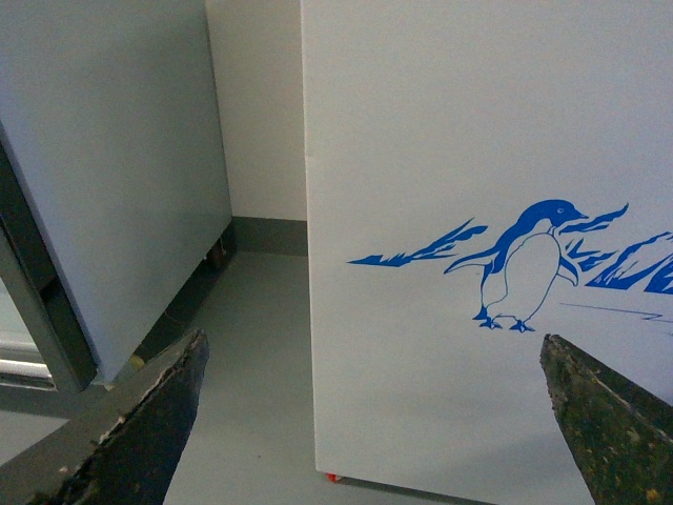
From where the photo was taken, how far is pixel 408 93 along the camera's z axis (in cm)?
28.9

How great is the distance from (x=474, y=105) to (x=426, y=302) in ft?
0.555

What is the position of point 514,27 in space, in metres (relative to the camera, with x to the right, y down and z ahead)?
(0.112, -0.145, 0.261)

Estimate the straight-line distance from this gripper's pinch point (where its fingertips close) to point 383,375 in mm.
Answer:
346

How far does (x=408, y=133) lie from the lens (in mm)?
303

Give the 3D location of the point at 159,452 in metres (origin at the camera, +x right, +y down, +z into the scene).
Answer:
(-0.033, 0.037, 0.079)

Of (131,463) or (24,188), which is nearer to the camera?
(131,463)

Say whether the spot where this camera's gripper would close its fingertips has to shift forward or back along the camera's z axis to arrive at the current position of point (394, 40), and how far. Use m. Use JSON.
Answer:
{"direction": "forward", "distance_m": 0.173}

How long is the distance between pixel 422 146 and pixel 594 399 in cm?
25.1

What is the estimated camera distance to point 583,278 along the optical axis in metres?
0.334

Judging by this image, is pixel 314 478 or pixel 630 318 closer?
pixel 630 318

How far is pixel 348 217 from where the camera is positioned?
34.6 cm

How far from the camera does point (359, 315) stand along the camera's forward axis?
1.302 feet

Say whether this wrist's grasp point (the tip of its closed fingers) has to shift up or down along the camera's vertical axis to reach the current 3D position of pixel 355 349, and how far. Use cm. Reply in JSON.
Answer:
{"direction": "down", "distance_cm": 7.0}

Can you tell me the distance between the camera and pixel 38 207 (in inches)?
18.17

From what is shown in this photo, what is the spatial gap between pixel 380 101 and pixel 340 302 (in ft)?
0.600

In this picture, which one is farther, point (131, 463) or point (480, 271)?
point (480, 271)

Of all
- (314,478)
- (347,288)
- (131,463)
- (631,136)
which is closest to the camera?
(131,463)

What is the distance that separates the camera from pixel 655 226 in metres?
0.304

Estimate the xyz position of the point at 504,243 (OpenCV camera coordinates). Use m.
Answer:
(0.133, -0.012, 0.332)

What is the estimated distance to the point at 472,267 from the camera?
0.347 metres

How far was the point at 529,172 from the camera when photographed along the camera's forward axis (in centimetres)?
30.2

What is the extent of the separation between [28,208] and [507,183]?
0.486m

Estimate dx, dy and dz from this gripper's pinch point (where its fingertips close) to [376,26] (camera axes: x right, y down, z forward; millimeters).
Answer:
(18, -173, 170)

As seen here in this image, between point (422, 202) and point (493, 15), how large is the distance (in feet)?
0.431

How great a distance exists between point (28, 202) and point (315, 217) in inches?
13.18

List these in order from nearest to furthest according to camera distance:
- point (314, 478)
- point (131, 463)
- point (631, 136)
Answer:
point (131, 463) < point (631, 136) < point (314, 478)
